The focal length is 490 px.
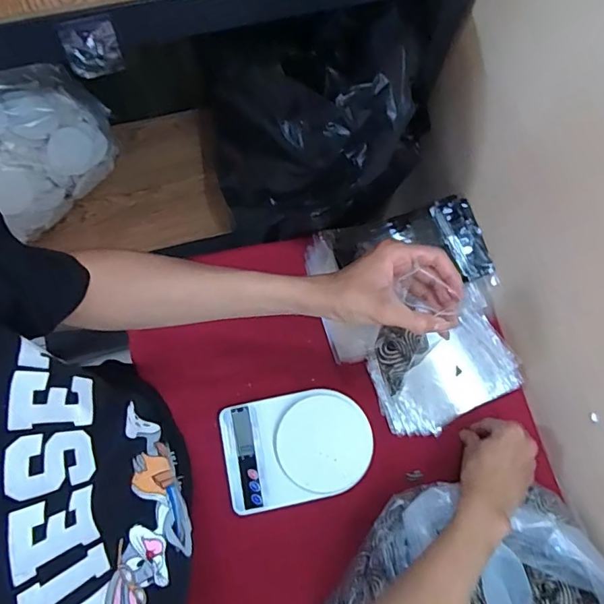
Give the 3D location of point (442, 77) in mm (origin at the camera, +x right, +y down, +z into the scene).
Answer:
(189, -302, 658)

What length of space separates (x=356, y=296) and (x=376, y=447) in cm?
27.6

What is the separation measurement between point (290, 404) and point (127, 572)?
0.985 ft

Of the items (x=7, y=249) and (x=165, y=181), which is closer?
(x=7, y=249)

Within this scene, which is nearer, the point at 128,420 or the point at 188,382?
the point at 128,420

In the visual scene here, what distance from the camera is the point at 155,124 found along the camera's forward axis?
3.367 ft

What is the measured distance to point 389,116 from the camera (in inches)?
21.41

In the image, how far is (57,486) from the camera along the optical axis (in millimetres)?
299

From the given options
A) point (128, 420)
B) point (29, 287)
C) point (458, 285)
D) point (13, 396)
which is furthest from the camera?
point (458, 285)

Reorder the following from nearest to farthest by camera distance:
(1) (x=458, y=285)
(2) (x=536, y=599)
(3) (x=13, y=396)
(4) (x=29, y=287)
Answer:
(3) (x=13, y=396) < (4) (x=29, y=287) < (1) (x=458, y=285) < (2) (x=536, y=599)

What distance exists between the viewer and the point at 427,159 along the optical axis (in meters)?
0.723

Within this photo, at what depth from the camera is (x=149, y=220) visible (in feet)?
3.123

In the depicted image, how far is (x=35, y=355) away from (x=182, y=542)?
0.674 feet

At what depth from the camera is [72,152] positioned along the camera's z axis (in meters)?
0.817

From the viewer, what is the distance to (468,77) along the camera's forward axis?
2.101ft

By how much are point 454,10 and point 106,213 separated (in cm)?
69.0

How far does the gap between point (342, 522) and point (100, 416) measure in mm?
356

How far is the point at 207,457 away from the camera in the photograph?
2.048ft

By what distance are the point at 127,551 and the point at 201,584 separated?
0.773ft

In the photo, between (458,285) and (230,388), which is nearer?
(458,285)

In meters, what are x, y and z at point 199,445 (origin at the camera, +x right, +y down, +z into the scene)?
(-0.132, 0.184, 0.630)

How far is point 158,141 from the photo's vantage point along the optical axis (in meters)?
1.010

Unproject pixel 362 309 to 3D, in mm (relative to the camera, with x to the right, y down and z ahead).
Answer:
(55, 7, 450)
